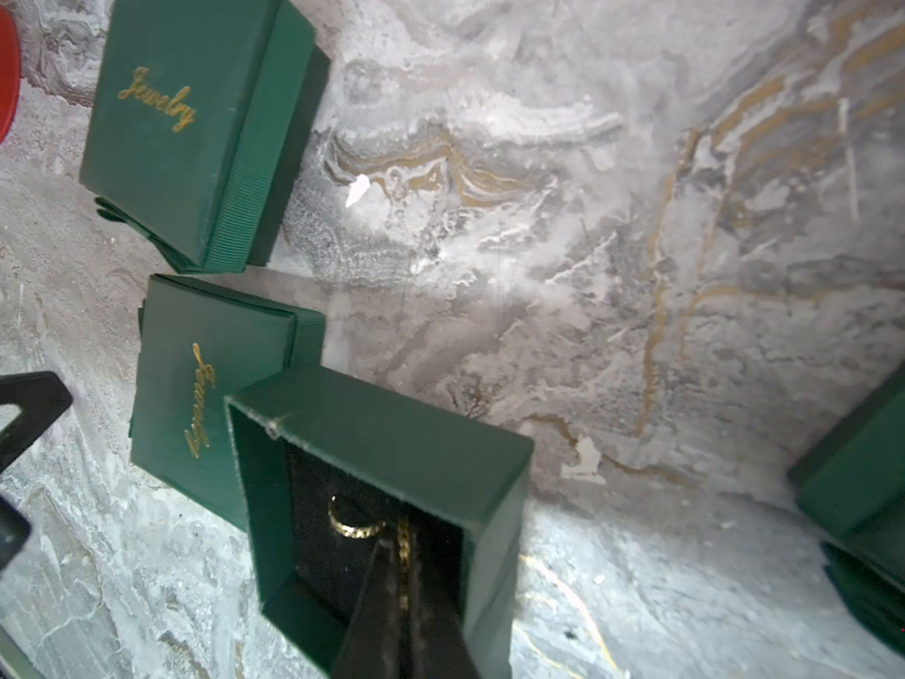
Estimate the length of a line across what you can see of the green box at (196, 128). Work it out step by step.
True size ≈ 8.6 cm
Endpoints: (92, 108), (303, 150)
Size in pixels = √((303 - 92)² + (150 - 108)²) = 215 px
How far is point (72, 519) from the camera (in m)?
0.240
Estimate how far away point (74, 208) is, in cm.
22.6
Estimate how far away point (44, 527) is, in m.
0.255
